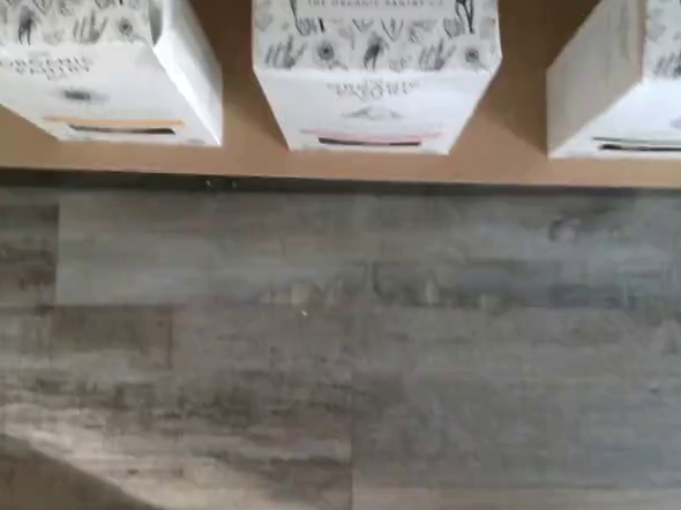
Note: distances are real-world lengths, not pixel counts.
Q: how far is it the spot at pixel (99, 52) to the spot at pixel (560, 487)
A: 46.3 cm
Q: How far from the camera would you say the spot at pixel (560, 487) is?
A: 56.0 cm
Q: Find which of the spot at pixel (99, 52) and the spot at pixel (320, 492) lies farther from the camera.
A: the spot at pixel (320, 492)
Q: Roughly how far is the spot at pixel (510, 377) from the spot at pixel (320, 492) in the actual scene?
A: 18.1 cm
